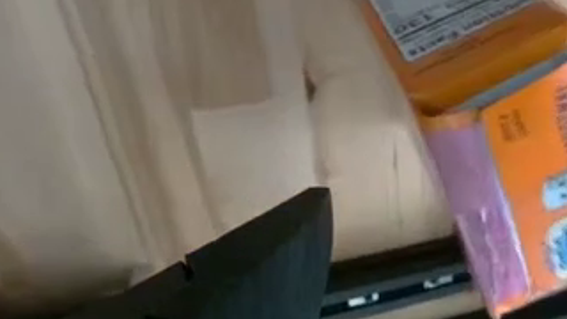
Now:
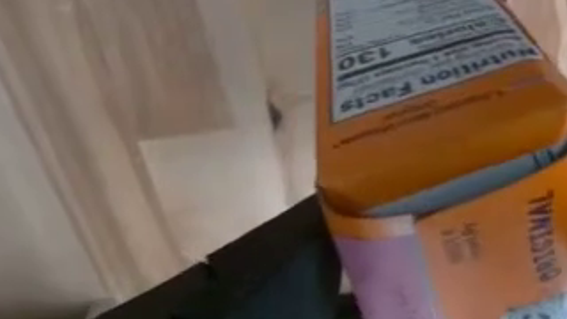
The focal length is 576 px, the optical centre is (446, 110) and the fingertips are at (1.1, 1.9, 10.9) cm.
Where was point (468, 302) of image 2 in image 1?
[520, 173]
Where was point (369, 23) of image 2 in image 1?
[407, 2]
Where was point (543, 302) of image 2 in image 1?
out of view
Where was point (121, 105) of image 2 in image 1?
[177, 76]
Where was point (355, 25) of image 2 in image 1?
[396, 5]
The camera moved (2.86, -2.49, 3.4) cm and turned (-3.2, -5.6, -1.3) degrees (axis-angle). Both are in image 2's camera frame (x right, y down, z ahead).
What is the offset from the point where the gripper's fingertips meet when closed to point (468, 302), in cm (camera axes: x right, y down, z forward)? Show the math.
In image 1: (520, 173)
Lens distortion: small
With the camera's turn undone = (520, 173) rotated by (3.2, 5.6, 1.3) degrees = (577, 144)
Parallax in y = 144 - 302 = -158 px
Pixels from centre = 144 - 110 = 34 px
Depth = (focal length * move down - pixels from centre * move ahead) / parallax = (576 * (-2.49) - 34 * 3.4) / (-158) = (-1434.24 - 115.6) / (-158) = -1549.84 / (-158) = 9.8 cm
Right of the camera = (x - centre x) * depth / focal length = (468 - 446) * 9.8 / 576 = 0.4 cm
Down from the camera = (y - centre y) * depth / focal length = (302 - 110) * 9.8 / 576 = 3.3 cm
From the fingertips = (right, down, depth) - fingertips = (0.4, 3.3, 9.8) - (1.1, 1.9, 10.9) = (-0.7, 1.4, -1.1) cm
Is that point where the fingertips would close? yes
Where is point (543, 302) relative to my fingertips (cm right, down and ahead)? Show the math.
In image 1: out of view, so can't triangulate
Depth by eye ~ 9.3 cm
Right of the camera = (x - centre x) * depth / focal length = (543 - 446) * 9.3 / 576 = 1.6 cm
Down from the camera = (y - centre y) * depth / focal length = (302 - 110) * 9.3 / 576 = 3.1 cm
From the fingertips = (right, down, depth) - fingertips = (1.6, 3.1, 9.3) - (1.1, 1.9, 10.9) = (0.5, 1.2, -1.6) cm
Is that point where the fingertips would close? yes
